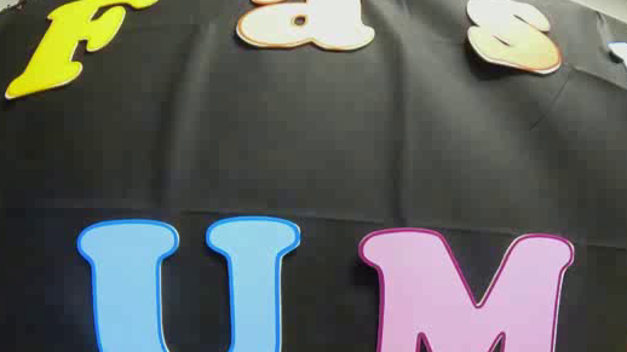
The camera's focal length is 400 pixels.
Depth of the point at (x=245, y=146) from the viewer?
About 54.4 cm.
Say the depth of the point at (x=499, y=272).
About 48.4 cm from the camera.
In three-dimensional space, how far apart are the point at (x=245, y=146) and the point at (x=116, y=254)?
Somewhere around 24.5 cm.
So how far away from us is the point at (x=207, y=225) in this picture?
50.0 cm or so.
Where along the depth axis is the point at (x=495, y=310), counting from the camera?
The point at (x=495, y=310) sits about 46.8 cm away.
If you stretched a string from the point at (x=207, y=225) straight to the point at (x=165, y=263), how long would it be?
It's about 8.1 cm.
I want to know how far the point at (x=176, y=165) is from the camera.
Depth: 52.7 cm.
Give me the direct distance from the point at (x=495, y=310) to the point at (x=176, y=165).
The distance is about 50.7 cm.
